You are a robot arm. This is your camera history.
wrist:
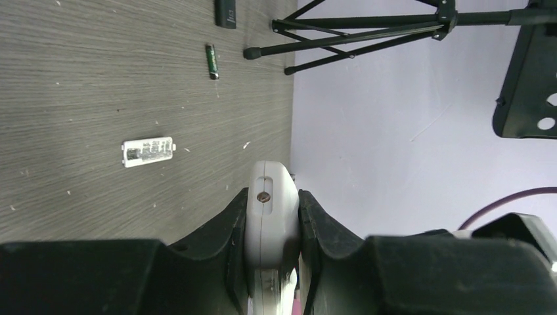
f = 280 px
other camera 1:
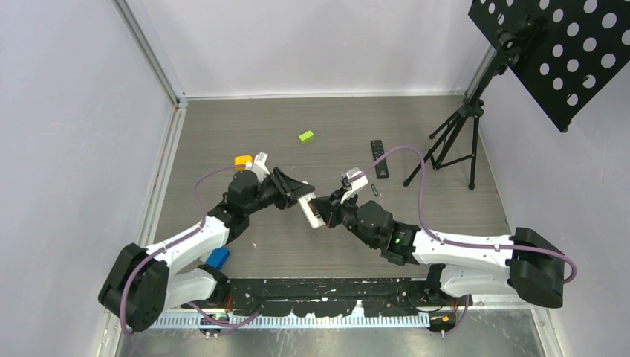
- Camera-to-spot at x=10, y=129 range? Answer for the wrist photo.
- approximately 0.171 meters
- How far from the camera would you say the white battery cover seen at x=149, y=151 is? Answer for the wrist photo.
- approximately 0.276 meters
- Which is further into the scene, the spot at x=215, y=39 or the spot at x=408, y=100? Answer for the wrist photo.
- the spot at x=408, y=100
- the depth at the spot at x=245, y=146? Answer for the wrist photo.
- approximately 0.497 meters
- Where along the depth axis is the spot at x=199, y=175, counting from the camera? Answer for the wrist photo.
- approximately 0.371 meters
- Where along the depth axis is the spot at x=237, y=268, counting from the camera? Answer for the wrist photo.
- approximately 0.087 meters
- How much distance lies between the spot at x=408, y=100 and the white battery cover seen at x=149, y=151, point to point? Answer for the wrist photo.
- approximately 0.625 meters
